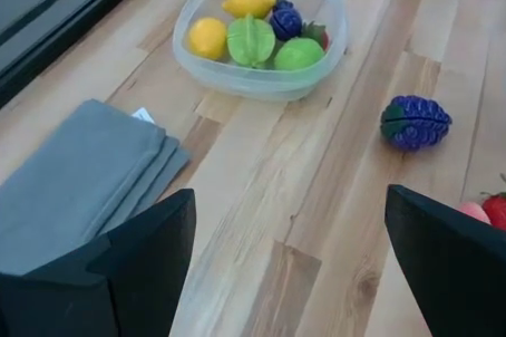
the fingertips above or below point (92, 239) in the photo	Above.
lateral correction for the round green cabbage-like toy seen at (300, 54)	Right.
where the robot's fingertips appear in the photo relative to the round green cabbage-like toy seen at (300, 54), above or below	Below.
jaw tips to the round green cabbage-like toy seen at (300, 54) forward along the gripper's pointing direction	25.5 centimetres.
